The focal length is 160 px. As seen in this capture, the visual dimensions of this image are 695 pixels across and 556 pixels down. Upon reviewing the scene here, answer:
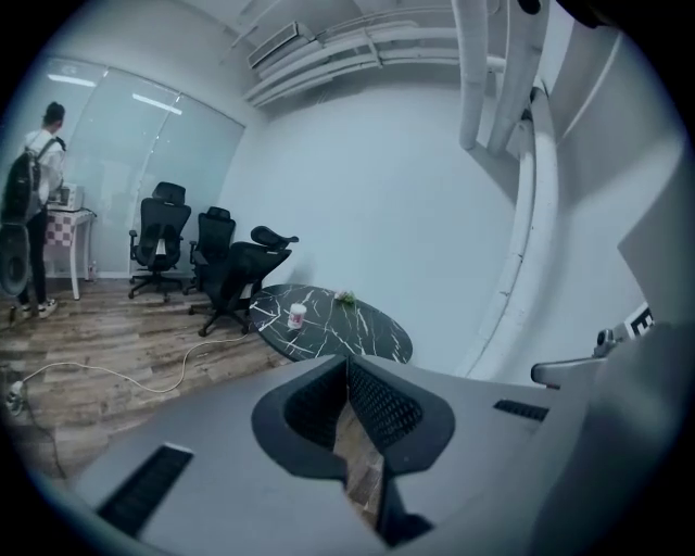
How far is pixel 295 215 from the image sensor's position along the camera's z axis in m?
1.560

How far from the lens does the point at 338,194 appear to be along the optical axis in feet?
4.404

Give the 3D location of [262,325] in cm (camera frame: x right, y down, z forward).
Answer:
(-29.5, 17.1, 53.1)

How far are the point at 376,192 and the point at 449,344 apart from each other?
121.5 cm

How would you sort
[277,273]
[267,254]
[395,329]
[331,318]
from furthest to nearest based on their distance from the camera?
[277,273] → [267,254] → [395,329] → [331,318]

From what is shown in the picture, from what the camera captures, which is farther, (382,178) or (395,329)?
(382,178)

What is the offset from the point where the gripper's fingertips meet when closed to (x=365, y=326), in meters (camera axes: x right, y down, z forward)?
(0.090, 0.194, 0.685)

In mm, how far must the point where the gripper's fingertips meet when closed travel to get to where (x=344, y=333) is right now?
585

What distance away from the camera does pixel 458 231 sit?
923 mm

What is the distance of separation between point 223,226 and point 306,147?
5.333 ft

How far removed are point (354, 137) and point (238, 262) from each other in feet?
4.937

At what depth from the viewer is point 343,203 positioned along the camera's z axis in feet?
4.321

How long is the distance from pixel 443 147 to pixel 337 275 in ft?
4.325

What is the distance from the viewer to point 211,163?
1.705 metres

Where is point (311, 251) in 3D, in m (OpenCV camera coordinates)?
(-0.314, -0.231, 1.459)

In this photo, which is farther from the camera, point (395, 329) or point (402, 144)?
point (402, 144)

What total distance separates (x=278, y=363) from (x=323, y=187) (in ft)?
5.440

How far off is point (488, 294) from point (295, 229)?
1662 mm

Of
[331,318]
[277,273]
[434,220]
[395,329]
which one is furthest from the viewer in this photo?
[277,273]

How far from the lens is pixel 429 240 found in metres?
1.011

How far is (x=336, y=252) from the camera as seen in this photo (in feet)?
4.391

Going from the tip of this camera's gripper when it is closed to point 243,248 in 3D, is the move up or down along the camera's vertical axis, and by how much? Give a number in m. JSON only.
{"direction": "up", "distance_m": 0.244}

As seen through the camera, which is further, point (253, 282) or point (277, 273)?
point (277, 273)

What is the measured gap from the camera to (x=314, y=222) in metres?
1.450

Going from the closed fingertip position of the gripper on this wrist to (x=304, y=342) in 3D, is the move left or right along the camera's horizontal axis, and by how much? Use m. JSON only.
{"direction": "left", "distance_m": 0.147}

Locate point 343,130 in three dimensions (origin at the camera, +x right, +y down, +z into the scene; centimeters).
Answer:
(-2.1, -148.2, 133.9)

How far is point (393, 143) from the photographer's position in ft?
3.649
